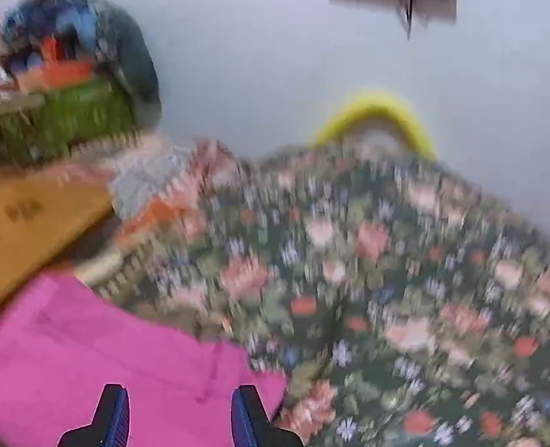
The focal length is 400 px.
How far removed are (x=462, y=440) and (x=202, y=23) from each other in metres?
1.517

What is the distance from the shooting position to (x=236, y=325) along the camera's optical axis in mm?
416

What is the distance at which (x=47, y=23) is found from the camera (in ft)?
4.131

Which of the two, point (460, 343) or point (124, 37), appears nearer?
point (460, 343)

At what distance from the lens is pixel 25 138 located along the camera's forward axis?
1.313m

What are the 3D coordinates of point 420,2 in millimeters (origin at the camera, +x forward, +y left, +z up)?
(1115, -510, 725)

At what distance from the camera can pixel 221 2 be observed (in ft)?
4.364

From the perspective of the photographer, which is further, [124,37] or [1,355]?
[124,37]

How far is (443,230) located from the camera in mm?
533

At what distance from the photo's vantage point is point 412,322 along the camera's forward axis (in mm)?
383

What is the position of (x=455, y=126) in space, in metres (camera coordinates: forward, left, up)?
(1.276, -0.634, 0.353)

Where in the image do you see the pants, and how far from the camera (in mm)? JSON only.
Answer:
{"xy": [168, 423], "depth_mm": 239}

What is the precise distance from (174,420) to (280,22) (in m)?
1.368

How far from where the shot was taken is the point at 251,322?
0.420 meters

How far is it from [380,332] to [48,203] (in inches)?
26.20

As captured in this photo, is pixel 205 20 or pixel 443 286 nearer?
pixel 443 286

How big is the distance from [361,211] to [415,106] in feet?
3.036

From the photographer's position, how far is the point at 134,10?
56.35 inches
